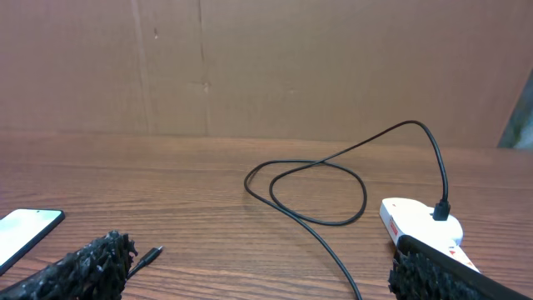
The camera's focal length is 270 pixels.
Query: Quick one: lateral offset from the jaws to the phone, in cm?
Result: left by 31.6
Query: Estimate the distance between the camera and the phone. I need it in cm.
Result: 35.5
